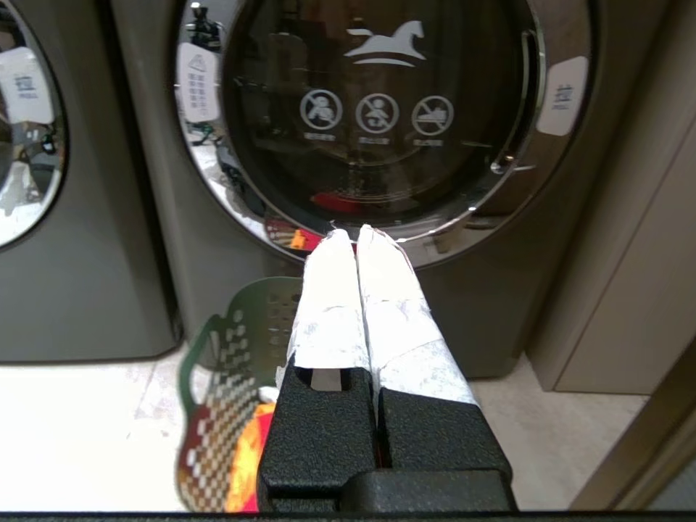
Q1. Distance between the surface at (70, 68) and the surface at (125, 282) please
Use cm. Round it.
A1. 37 centimetres

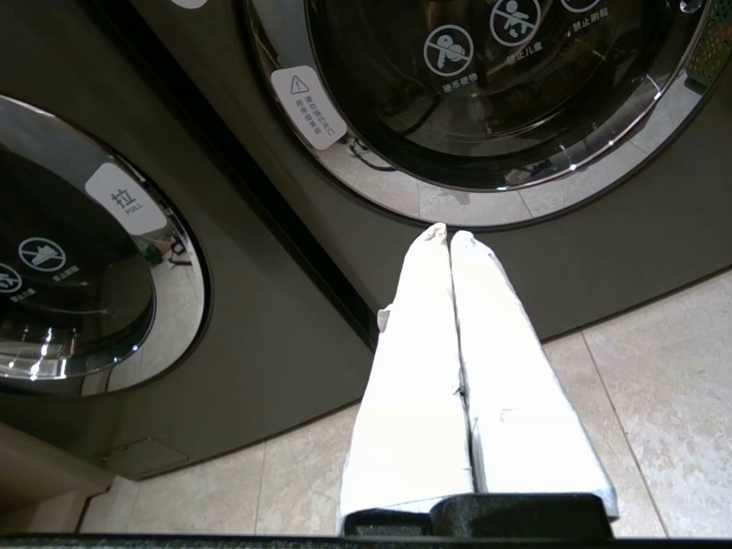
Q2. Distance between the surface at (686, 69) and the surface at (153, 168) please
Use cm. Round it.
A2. 64 centimetres

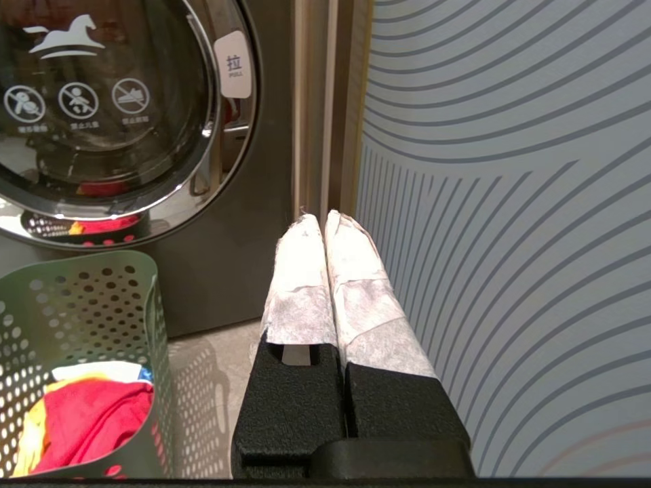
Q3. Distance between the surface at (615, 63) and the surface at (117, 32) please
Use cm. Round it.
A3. 61 centimetres

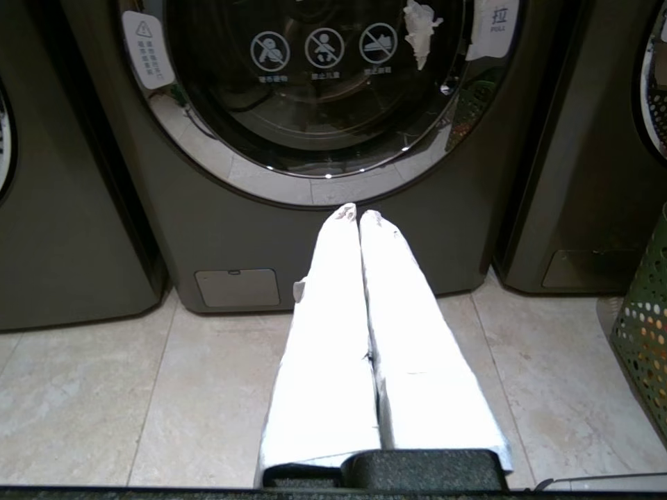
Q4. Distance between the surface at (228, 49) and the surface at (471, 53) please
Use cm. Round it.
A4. 34 centimetres

